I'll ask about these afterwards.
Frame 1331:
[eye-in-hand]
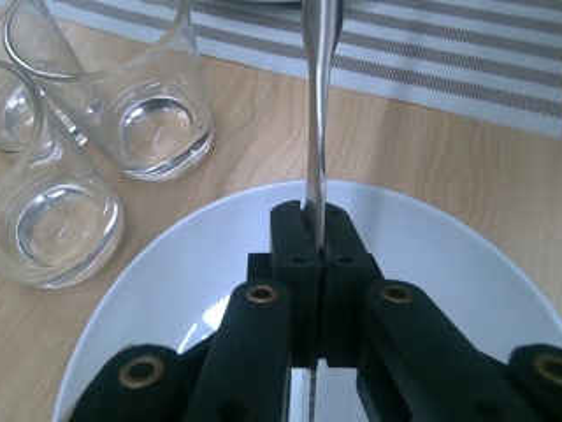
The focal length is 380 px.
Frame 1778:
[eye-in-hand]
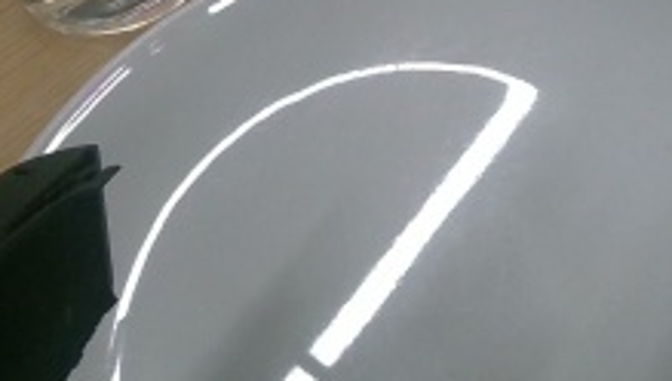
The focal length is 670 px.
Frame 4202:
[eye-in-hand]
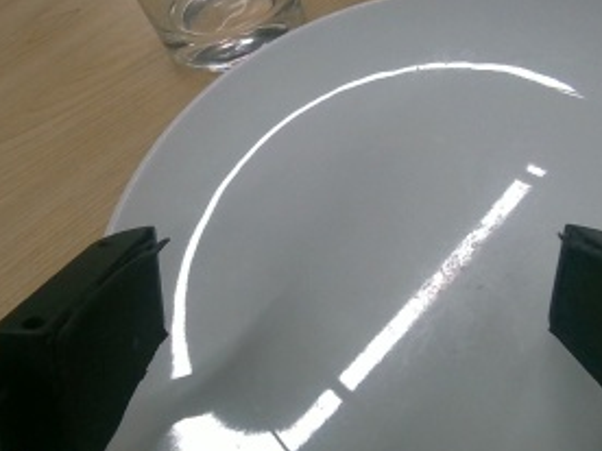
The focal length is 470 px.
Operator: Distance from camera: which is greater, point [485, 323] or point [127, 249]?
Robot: point [485, 323]
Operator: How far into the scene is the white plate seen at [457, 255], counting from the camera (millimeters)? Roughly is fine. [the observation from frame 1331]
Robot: Looks like 167 mm.
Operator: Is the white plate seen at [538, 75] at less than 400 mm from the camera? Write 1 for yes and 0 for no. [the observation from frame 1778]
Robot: 1
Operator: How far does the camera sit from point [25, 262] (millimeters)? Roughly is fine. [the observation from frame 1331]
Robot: 152 mm.
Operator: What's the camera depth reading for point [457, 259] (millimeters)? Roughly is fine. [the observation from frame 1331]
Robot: 167 mm or so.
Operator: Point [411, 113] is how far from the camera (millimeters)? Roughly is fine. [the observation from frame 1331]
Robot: About 224 mm.
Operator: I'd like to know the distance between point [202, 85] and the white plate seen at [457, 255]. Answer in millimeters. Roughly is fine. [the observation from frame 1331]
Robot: Close to 142 mm.
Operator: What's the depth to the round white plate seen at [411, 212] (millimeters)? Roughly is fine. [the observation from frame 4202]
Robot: 137 mm from the camera.
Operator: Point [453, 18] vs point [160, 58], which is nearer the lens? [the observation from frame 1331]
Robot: I'd say point [160, 58].
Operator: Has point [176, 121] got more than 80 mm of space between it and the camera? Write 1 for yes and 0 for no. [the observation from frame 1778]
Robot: 1
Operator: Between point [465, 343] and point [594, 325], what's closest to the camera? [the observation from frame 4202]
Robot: Closer: point [594, 325]
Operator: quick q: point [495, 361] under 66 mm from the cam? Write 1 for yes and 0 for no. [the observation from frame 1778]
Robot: 0
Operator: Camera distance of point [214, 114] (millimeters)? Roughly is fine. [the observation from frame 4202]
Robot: Looks like 154 mm.
